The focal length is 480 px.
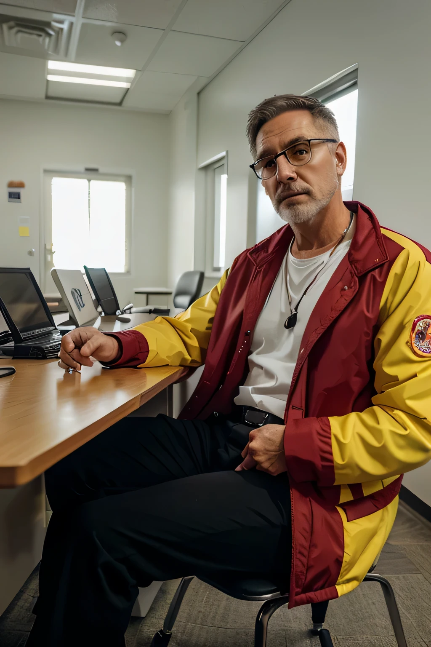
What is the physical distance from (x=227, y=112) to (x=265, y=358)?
4.33m

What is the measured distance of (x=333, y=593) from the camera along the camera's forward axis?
859 millimetres

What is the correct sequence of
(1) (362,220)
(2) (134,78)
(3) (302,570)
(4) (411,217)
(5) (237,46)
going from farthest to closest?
(2) (134,78)
(5) (237,46)
(4) (411,217)
(1) (362,220)
(3) (302,570)

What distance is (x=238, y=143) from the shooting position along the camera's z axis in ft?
15.2

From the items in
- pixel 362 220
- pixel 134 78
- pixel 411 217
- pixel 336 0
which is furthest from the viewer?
pixel 134 78

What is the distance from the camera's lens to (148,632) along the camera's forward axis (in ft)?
4.64

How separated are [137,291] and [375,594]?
477 centimetres

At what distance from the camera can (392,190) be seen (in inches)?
96.0

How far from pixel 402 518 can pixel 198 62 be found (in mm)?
4655

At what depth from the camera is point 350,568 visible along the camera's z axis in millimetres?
881

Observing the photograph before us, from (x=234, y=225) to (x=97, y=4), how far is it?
7.04ft

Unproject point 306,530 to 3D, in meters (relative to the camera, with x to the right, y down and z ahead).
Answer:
(0.17, 0.38, 0.88)

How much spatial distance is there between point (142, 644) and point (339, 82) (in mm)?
3130

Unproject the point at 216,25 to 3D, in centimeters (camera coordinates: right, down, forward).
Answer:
(1, -253, 409)

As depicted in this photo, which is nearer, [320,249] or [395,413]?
[395,413]

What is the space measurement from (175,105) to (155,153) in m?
0.76

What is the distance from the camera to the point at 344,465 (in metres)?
0.87

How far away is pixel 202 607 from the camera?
1.55 m

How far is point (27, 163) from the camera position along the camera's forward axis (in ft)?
21.7

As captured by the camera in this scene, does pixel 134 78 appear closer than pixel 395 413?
No

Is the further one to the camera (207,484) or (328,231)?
(328,231)

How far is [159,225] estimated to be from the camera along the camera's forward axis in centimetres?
720

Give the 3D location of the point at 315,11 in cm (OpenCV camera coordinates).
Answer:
(67, -209, 323)
